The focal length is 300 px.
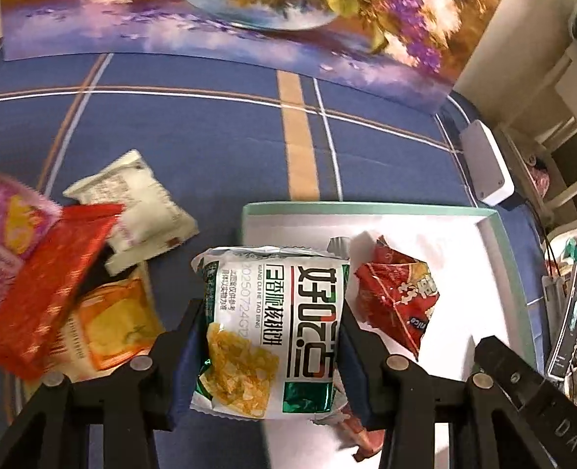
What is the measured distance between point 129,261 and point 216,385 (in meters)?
0.10

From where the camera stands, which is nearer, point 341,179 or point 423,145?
point 341,179

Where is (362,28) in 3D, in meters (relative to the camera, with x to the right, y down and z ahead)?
(0.087, -0.225, 0.270)

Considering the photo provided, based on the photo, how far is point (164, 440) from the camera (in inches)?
5.41

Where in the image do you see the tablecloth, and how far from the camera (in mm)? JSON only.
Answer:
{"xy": [194, 127], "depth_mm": 235}

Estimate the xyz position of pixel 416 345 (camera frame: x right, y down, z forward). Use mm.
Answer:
(80, 68, 166)

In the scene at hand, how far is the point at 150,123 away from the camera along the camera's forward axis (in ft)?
0.73

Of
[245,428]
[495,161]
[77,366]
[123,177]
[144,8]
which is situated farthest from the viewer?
[495,161]

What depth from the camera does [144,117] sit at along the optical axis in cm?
22.4

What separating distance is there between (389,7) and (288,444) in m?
0.41

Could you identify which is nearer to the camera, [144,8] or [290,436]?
[290,436]

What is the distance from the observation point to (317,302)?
0.10 m

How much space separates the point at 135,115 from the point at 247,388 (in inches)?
9.19

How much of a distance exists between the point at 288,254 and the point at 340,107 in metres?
0.25

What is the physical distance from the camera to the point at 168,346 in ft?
0.27

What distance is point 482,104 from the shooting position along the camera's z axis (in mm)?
483

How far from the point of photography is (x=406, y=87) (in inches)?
13.34

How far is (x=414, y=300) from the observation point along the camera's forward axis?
0.17 meters
